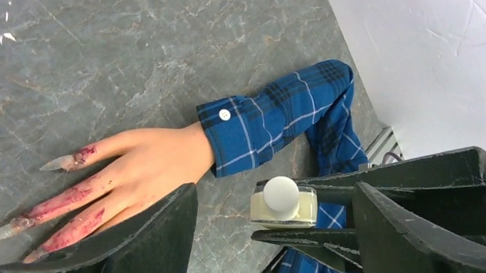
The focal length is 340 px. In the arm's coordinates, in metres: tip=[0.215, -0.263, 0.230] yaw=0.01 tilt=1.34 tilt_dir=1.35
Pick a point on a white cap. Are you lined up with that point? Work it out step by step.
White cap: at (280, 188)
Where the gripper would land, going straight down: (98, 234)
Offset right in the picture: about 0.017 m
Offset up in the picture: about 0.006 m
Picture right, in the arm's axes = (cos(yaw), sin(yaw)) = (cos(0.01), sin(0.01)) = (1.000, 0.010)
Picture up, in the arm's axes = (-sin(yaw), cos(yaw)) = (-0.010, 1.000)
Move = offset right * picture right + offset up * picture up = 0.017 * (1.000, 0.010) + 0.006 * (-0.010, 1.000) = (0.017, 0.006) m
Goal = tip + move = (0.215, -0.263) + (0.017, 0.006) = (0.232, -0.257) m
Distance to move = sqrt(0.017^2 + 0.006^2) = 0.018 m
Lined up (within 0.02 m)? 0.018 < 0.02, so yes
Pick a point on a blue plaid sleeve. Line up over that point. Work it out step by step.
Blue plaid sleeve: at (253, 124)
Where the gripper would land, going straight down: (98, 234)
Offset right in the picture: about 0.125 m
Offset up in the picture: about 0.127 m
Picture right, in the arm's axes = (cos(yaw), sin(yaw)) = (cos(0.01), sin(0.01)) = (1.000, 0.010)
Picture up, in the arm's axes = (-sin(yaw), cos(yaw)) = (-0.010, 1.000)
Move = offset right * picture right + offset up * picture up = 0.125 * (1.000, 0.010) + 0.127 * (-0.010, 1.000) = (0.124, 0.128) m
Goal = tip + move = (0.215, -0.263) + (0.124, 0.128) = (0.339, -0.135) m
Distance to move = sqrt(0.124^2 + 0.128^2) = 0.178 m
Lined up before moving (within 0.02 m)? 0.178 >= 0.02, so no
